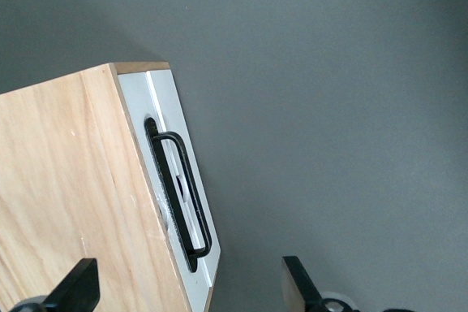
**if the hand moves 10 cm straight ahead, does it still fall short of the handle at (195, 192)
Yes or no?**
Yes.

